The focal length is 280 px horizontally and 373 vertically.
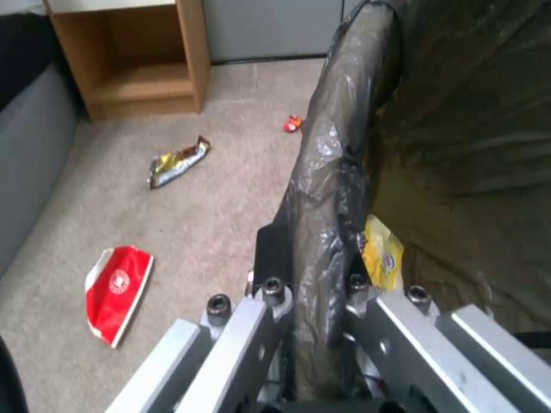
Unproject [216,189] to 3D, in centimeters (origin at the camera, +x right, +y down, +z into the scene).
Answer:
(-15.9, -3.9, 75.4)

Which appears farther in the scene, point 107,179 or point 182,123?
point 182,123

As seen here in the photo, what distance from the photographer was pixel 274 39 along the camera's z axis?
1.167 m

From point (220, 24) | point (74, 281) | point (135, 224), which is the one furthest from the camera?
point (220, 24)

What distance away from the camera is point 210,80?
44.11 inches

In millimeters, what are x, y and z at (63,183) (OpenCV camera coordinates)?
(-604, -56, 789)

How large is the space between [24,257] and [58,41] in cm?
51.7

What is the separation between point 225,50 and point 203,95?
0.259 metres

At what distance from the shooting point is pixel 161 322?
541mm

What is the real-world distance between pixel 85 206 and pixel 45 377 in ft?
1.152

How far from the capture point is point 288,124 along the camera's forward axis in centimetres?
89.8

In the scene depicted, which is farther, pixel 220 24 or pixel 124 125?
pixel 220 24

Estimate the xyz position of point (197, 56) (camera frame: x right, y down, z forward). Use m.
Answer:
(-0.270, -0.396, 0.963)

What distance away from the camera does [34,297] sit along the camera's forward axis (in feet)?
1.908

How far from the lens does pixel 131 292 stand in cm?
55.3

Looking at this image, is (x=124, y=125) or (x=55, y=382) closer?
(x=55, y=382)

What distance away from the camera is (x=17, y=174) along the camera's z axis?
668mm

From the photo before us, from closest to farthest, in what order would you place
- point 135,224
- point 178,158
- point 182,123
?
point 135,224
point 178,158
point 182,123

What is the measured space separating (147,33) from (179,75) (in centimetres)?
24.9

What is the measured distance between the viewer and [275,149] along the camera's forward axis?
2.774 ft

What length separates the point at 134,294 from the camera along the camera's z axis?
1.816 feet

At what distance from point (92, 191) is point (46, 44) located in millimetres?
356

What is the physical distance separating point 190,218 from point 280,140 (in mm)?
337
